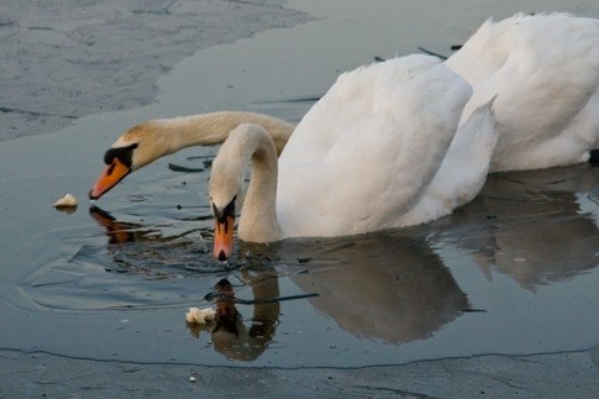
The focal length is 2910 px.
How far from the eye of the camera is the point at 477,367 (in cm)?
1134

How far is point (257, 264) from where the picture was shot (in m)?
13.9

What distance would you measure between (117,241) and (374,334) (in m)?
2.64

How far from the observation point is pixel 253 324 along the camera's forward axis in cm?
1244

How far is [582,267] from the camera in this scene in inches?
538

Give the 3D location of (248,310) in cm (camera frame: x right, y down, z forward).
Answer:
(-22, 49, 1275)

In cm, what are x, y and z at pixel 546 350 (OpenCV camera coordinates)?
(99, 60, 1168)

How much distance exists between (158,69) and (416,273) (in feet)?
19.0

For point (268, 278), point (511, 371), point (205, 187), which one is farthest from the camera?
point (205, 187)

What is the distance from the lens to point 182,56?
64.5 ft

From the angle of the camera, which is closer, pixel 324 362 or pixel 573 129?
pixel 324 362

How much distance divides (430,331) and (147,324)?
1.21m

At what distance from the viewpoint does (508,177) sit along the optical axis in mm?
16725

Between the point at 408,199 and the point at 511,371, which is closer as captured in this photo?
the point at 511,371

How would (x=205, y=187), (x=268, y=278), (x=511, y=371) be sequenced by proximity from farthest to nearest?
(x=205, y=187)
(x=268, y=278)
(x=511, y=371)

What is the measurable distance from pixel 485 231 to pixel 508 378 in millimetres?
3685

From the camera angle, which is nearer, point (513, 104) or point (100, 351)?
point (100, 351)

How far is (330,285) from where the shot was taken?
13.3m

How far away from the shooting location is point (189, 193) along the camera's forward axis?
15860mm

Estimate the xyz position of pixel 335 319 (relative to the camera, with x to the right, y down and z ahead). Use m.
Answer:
(0.15, 0.51, 12.48)

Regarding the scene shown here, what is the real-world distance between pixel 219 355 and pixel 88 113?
6.10 m

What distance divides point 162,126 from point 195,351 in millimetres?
3925

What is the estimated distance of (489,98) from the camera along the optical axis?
650 inches
